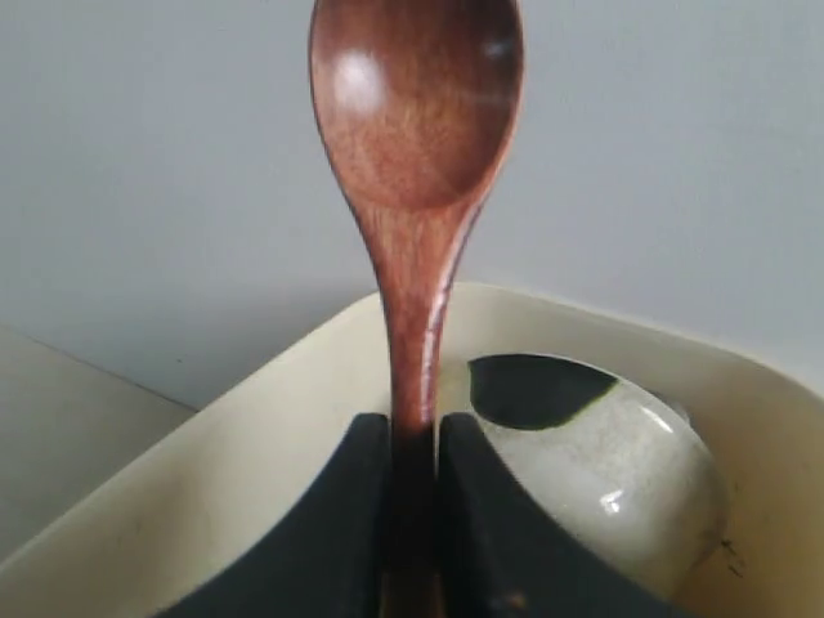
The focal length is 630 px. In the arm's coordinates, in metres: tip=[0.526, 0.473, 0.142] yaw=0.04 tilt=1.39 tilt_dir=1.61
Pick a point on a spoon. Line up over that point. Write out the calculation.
Spoon: pixel (415, 103)
Where the gripper would land: (417, 461)
Error right in the image ≈ -0.001 m
Error up in the image ≈ 0.023 m
Image right, in the arm's axes = (cos(yaw), sin(yaw)) = (cos(0.04), sin(0.04)) = (0.999, 0.040)
Image up, in the arm's axes = (-sin(yaw), cos(yaw)) = (-0.040, 0.999)
Move = error right × image right + error up × image up = -0.001 × (0.999, 0.040) + 0.023 × (-0.040, 0.999) = (-0.002, 0.023) m
Target = tip + move = (0.526, 0.473) + (-0.002, 0.023) = (0.524, 0.496) m
Distance to move = √((-0.002)² + 0.023²) = 0.023 m
Lined up before the move (within 0.02 m)? 0.023 ≥ 0.02, so no
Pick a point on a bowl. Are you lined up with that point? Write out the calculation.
Bowl: pixel (607, 477)
Where the gripper would land: (417, 461)
Error right in the image ≈ 0.067 m
Error up in the image ≈ 0.061 m, after correcting for the viewing angle (in raw pixels, the point is below the landing spot)
Image right, in the arm's axes = (cos(yaw), sin(yaw)) = (cos(0.04), sin(0.04)) = (0.999, 0.040)
Image up, in the arm's axes = (-sin(yaw), cos(yaw)) = (-0.040, 0.999)
Move = error right × image right + error up × image up = 0.067 × (0.999, 0.040) + 0.061 × (-0.040, 0.999) = (0.064, 0.064) m
Target = tip + move = (0.526, 0.473) + (0.064, 0.064) = (0.590, 0.537) m
Distance to move = √(0.064² + 0.064²) = 0.091 m
Lined up (within 0.02 m)? 0.091 ≥ 0.02, so no
